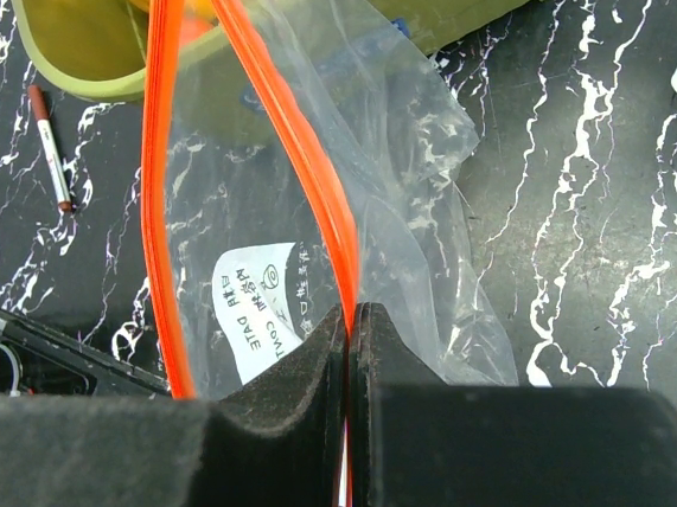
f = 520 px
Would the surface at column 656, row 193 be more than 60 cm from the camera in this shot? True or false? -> False.
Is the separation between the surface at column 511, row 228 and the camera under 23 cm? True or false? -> False.
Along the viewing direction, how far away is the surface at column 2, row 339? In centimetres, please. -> Approx. 51.5 cm.
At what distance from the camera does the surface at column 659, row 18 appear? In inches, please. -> Approx. 13.7 in.
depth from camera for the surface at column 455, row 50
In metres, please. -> Approx. 0.399 m.
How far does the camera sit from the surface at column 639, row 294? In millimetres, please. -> Approx. 331 mm.
